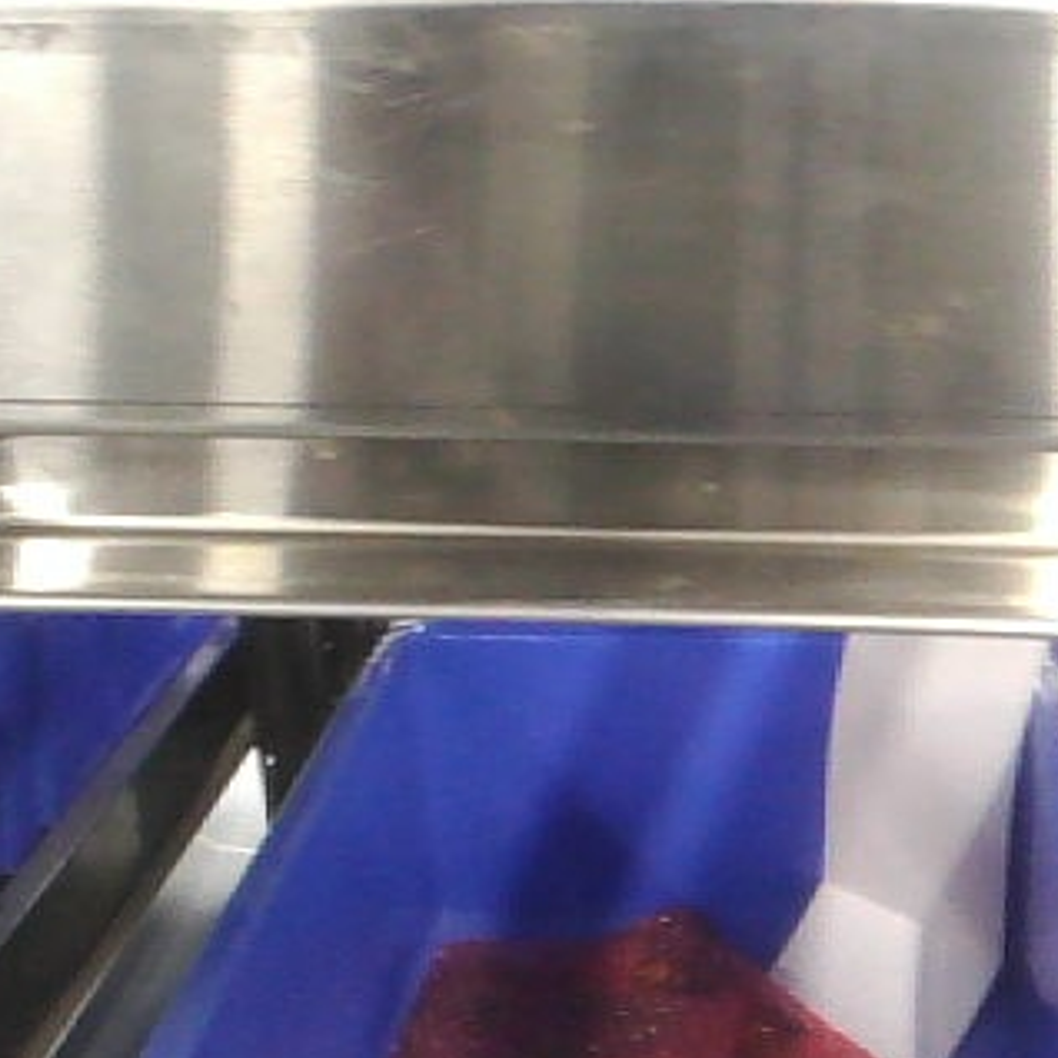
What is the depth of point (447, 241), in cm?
24.5
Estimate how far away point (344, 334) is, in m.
0.250
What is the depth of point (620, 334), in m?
0.248
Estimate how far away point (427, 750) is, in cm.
87.6
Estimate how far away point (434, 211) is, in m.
0.244
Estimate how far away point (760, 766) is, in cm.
86.9
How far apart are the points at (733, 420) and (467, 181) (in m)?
0.054
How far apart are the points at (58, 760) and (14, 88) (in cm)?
84.6
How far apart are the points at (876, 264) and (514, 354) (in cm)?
5.7
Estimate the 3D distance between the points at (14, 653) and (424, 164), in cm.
80.3
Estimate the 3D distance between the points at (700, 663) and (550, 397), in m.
0.631
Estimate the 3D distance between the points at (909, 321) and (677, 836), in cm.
70.0
